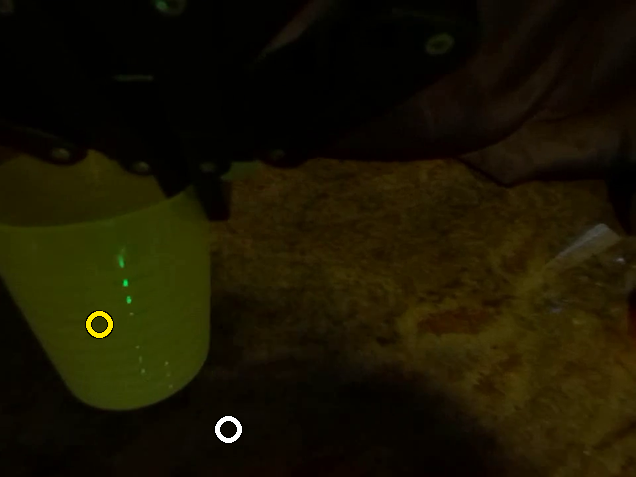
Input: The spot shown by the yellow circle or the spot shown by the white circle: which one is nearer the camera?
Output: The spot shown by the yellow circle.
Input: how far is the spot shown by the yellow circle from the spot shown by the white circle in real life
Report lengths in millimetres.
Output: 132 millimetres.
